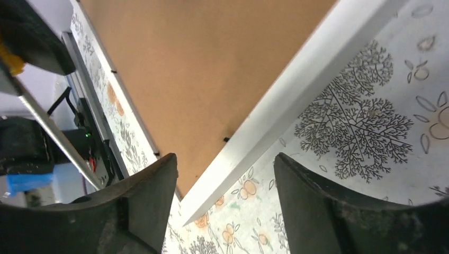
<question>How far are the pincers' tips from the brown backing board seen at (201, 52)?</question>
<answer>9.0 cm</answer>
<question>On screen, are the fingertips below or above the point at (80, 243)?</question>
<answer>above</answer>
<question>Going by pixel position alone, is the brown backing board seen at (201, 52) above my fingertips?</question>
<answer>yes</answer>
